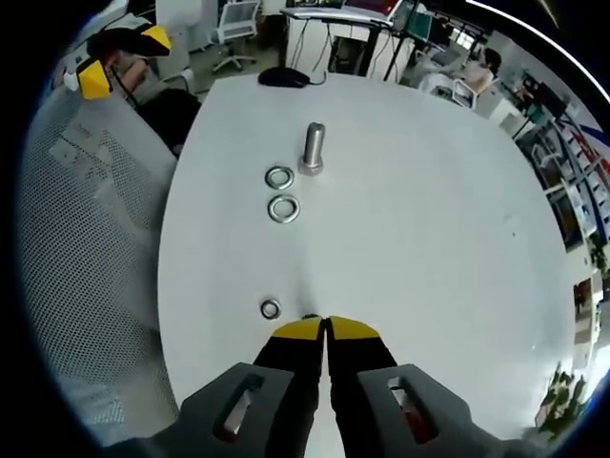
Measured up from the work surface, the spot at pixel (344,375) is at 4.7 in.
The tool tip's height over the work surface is 2.3 in.
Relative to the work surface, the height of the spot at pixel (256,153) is 0.0 in.
